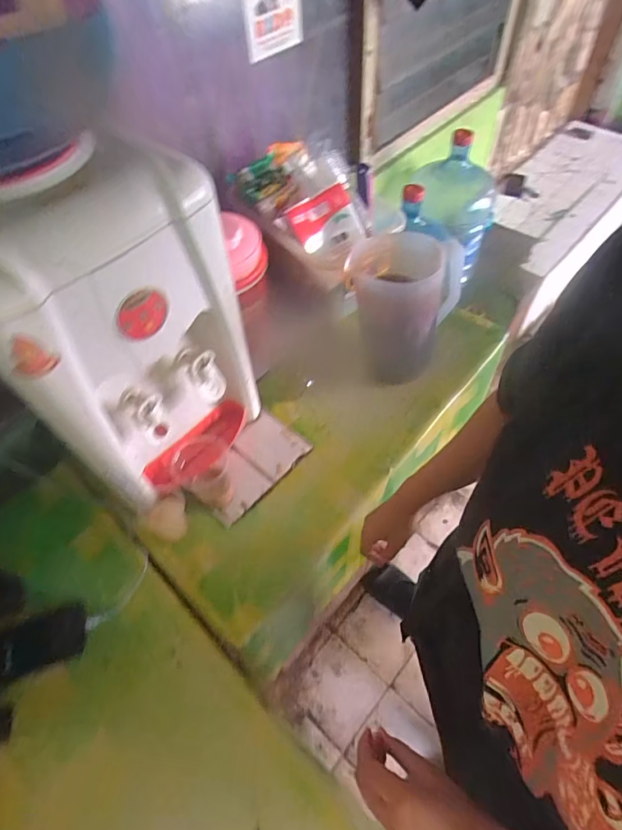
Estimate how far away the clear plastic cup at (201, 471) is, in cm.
74.3
